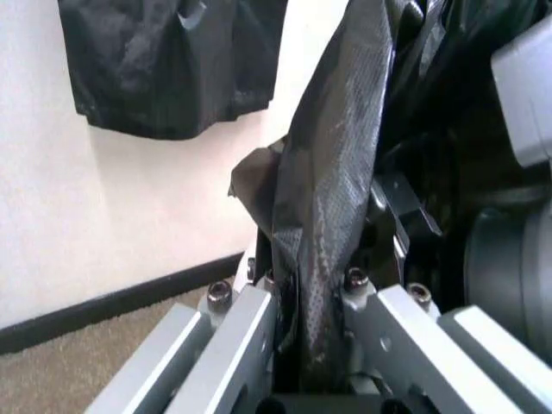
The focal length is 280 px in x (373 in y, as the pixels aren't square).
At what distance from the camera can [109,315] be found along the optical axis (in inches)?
21.72

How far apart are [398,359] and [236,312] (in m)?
0.044

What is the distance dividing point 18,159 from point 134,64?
0.202m

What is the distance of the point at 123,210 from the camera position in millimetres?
462

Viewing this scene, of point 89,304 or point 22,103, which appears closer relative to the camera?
point 22,103

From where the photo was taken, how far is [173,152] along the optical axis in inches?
18.01

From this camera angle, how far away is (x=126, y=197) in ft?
1.486

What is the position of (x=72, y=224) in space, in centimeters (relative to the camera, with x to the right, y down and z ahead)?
(-31.2, 2.0, 43.0)

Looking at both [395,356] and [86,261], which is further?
[86,261]

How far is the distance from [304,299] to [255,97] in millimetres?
373

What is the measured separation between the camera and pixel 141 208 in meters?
0.478

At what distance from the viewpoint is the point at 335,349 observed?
3.61 inches

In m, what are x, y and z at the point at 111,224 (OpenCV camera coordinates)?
(-0.271, 0.021, 0.464)

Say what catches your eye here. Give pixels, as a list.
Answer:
- bag (333, 197)

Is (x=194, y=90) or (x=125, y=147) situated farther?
(x=125, y=147)

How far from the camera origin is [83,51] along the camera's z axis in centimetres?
28.0

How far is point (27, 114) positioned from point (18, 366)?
1.144 feet

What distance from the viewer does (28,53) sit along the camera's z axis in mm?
307
